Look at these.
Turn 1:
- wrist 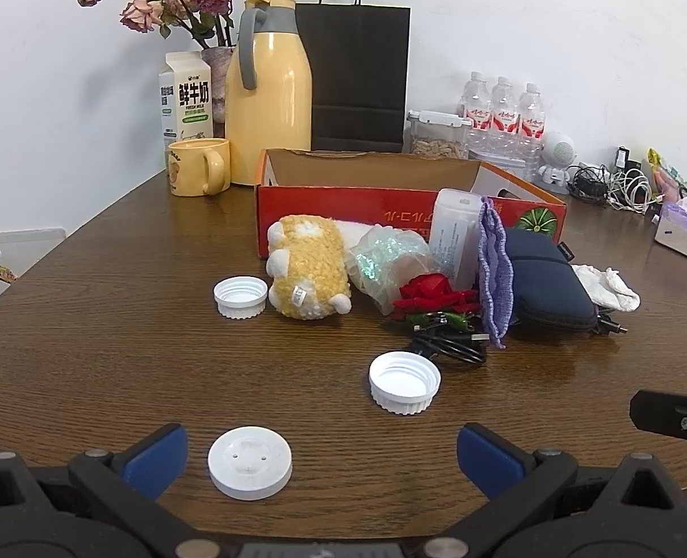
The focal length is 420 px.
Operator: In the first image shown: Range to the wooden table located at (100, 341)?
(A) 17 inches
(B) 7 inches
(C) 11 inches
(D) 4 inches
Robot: (C)
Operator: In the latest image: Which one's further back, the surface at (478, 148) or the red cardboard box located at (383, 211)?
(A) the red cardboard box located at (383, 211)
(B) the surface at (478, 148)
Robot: (B)
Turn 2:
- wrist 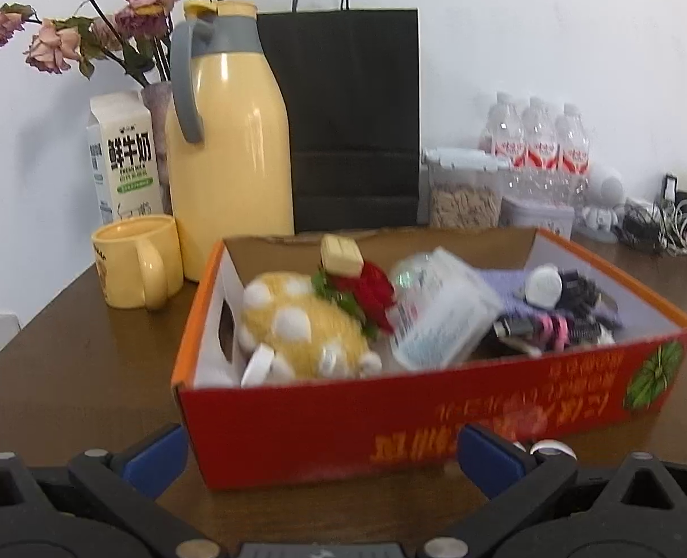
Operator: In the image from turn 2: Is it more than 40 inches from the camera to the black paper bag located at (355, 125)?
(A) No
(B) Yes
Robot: (A)
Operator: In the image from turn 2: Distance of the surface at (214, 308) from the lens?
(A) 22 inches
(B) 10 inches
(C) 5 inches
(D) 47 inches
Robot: (B)
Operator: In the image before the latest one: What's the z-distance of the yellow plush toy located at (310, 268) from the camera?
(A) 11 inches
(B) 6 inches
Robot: (A)
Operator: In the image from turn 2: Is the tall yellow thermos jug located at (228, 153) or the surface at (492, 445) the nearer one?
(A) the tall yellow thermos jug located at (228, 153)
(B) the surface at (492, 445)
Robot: (B)
